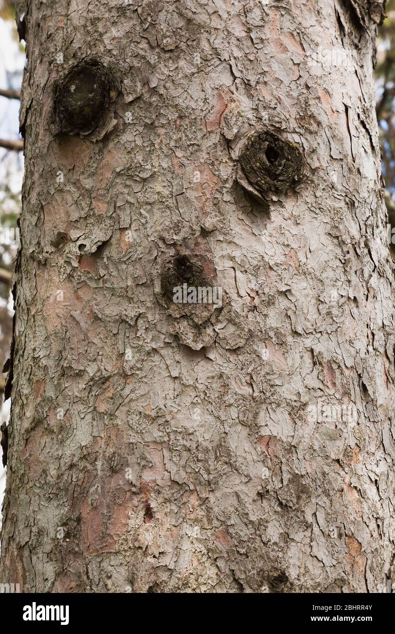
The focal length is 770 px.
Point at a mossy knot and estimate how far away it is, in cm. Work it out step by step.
Position in the image: (82, 97)
Edge pixels: (70, 133), (95, 60)
Span in the image = √((95 - 70)² + (133 - 60)²) = 77 px
Physical span ≈ 8.4 cm
Depth = focal length · physical span / span in the image = 770 · 8.4 / 77 = 84.0 cm
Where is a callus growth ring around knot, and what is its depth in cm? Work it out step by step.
Position in the image: (271, 163)
Edge pixels: (245, 145), (299, 181)
Span in the image = √((299 - 245)² + (181 - 145)²) = 65 px
Physical span ≈ 6.9 cm
Depth = focal length · physical span / span in the image = 770 · 6.9 / 65 = 81.7 cm
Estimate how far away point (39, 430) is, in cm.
81.9
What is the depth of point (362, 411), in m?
0.815
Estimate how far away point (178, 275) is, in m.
0.792
